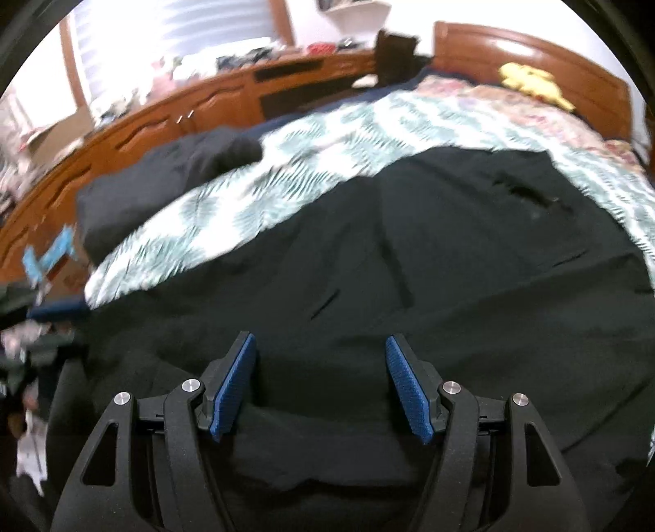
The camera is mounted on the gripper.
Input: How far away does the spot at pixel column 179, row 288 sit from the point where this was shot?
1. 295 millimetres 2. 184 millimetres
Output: 2
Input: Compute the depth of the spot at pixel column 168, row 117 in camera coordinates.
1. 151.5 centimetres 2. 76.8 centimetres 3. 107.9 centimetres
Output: 2
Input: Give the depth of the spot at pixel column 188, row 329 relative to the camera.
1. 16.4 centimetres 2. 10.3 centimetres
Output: 1
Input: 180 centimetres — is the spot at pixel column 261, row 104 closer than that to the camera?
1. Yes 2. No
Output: 1
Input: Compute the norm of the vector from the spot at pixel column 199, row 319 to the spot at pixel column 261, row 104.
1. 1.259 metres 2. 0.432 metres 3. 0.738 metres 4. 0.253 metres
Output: 1
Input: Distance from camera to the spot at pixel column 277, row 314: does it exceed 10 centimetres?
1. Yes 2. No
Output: 1
